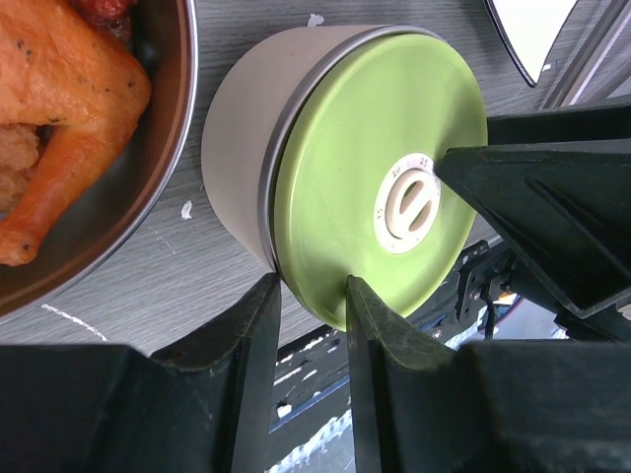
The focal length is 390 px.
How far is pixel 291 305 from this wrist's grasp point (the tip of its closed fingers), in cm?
10.5

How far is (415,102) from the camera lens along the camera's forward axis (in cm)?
14.3

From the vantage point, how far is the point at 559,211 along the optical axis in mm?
144

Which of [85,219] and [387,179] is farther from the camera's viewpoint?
[387,179]

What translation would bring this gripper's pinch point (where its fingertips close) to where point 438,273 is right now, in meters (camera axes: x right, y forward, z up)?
(0.062, 0.038, 0.000)

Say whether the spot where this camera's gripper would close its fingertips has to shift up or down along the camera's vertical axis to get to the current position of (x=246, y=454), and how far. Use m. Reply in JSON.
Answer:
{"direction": "down", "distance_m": 0.029}

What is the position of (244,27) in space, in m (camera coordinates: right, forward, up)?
(-0.031, 0.163, 0.090)

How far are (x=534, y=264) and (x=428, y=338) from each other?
9.4 cm

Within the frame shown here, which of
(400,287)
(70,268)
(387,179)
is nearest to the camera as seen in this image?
(70,268)

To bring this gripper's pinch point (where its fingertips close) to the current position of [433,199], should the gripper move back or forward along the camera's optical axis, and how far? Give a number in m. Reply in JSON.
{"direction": "forward", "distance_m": 0.019}

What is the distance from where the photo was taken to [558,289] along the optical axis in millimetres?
150

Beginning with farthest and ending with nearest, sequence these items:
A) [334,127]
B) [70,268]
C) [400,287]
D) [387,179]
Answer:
[400,287]
[387,179]
[334,127]
[70,268]

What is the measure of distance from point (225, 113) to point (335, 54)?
0.050 meters

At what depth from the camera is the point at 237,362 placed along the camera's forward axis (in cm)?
7.0

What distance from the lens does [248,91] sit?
0.137 metres

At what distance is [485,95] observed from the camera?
0.941ft

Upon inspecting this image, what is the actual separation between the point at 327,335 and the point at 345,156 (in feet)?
0.611

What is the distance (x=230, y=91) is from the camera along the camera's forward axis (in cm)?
14.9

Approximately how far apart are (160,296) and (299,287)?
0.308 ft

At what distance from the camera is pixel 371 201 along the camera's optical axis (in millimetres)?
146

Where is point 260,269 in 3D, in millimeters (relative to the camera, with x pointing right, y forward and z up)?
(-32, 222, -18)

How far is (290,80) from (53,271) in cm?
8.7

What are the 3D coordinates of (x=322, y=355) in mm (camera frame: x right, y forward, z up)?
(5, 293, -89)

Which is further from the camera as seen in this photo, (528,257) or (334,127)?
(528,257)

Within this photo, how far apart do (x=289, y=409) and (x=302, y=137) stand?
24.0 cm

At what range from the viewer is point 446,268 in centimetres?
19.1
